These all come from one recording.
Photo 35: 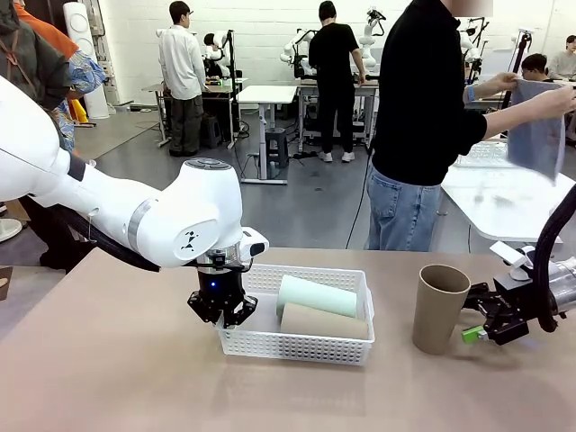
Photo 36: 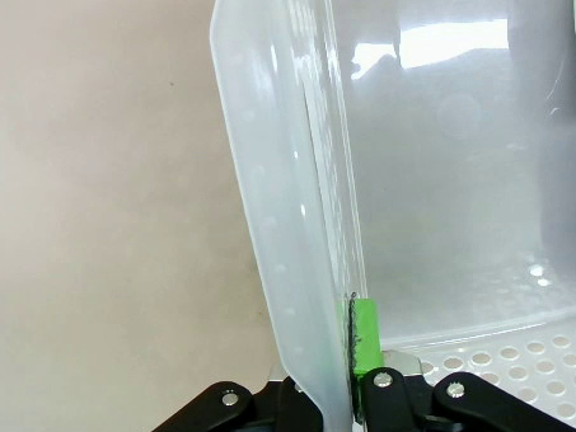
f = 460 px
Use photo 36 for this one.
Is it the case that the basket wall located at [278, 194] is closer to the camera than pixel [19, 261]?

Yes.

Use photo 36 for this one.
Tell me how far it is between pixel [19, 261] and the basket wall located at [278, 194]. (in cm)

Roughly 17.2 centimetres.

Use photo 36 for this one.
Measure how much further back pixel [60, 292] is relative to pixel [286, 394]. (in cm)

Roughly 9.9 centimetres.

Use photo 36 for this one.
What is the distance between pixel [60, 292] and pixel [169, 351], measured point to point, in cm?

Roughly 5.9 centimetres.

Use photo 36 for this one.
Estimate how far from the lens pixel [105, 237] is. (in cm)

Roughly 18.3 centimetres.

